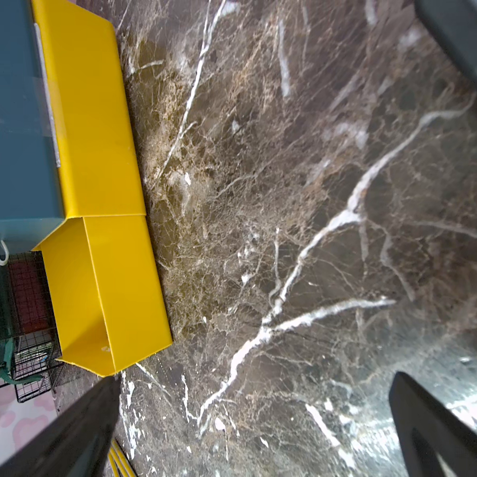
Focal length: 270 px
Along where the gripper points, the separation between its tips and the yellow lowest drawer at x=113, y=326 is 11.7 centimeters.
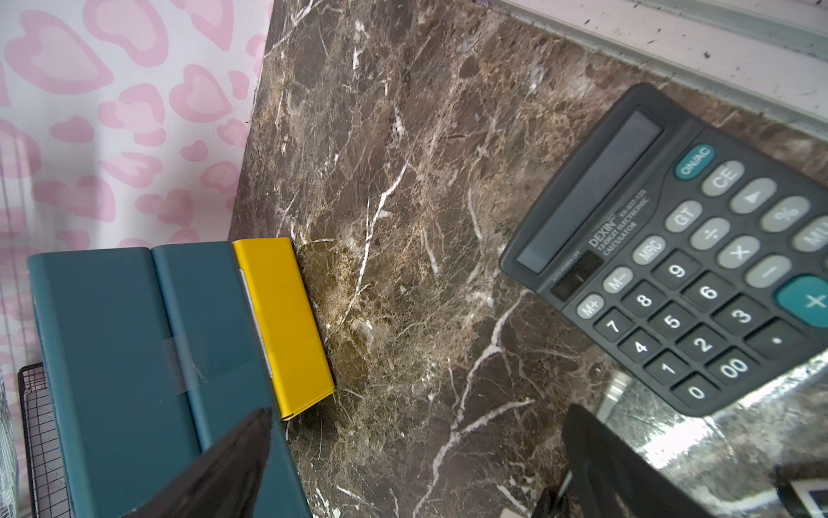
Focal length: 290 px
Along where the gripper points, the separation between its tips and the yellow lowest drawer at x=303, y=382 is 17.6 centimeters.
